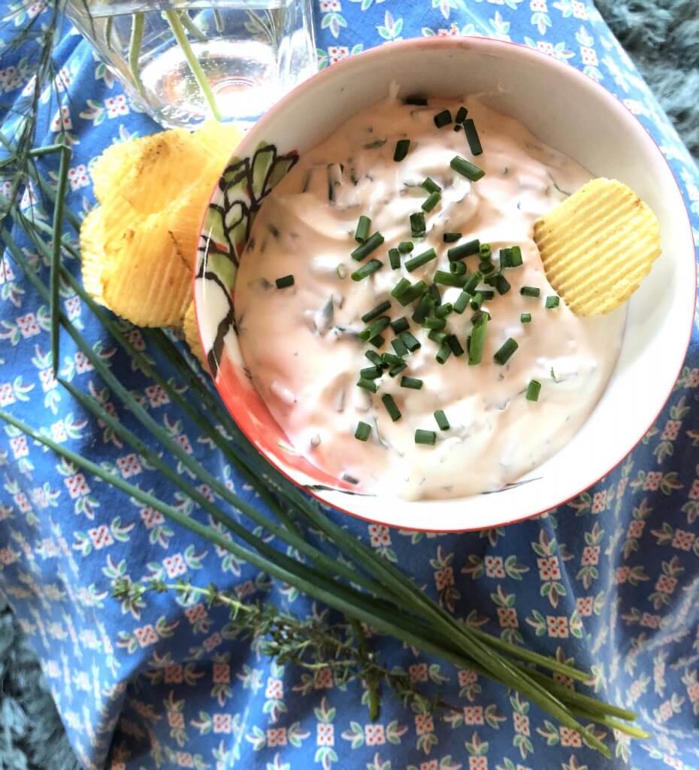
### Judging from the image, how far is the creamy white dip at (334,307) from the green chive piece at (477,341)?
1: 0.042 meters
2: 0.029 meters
1

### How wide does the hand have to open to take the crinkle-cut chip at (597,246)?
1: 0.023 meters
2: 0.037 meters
2

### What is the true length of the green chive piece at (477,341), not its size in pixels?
0.015 meters

